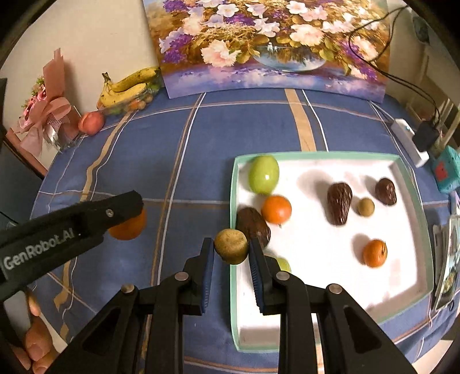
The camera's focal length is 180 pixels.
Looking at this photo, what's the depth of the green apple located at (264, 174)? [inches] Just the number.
7.9
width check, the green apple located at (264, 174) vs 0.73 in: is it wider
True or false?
true
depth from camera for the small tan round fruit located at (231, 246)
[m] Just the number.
0.111
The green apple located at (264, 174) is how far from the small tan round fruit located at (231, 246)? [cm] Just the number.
11.4
